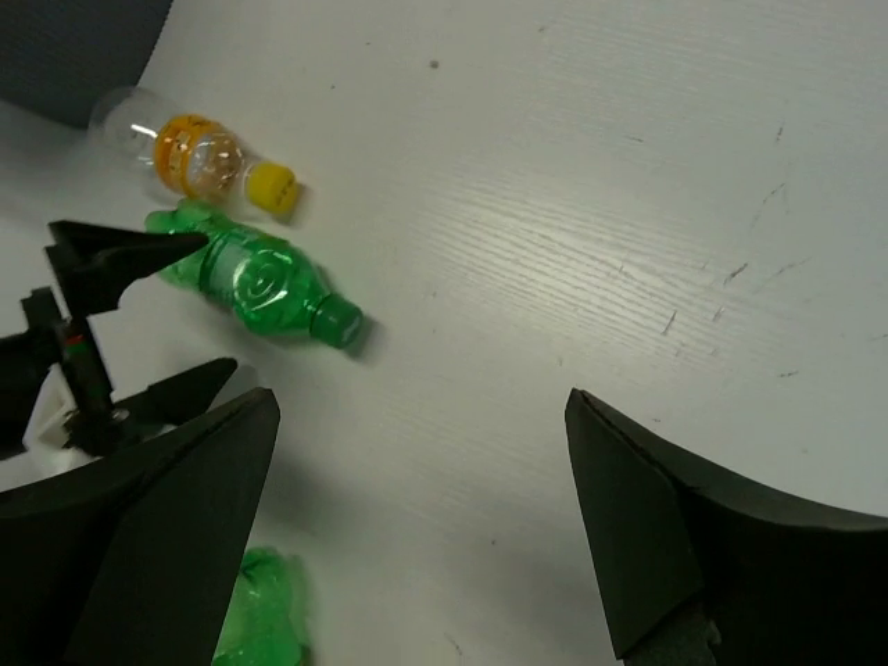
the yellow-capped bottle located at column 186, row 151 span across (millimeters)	55
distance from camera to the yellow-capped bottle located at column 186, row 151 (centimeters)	36
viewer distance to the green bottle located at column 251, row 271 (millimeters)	331
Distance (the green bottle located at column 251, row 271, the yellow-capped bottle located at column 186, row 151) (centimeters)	10
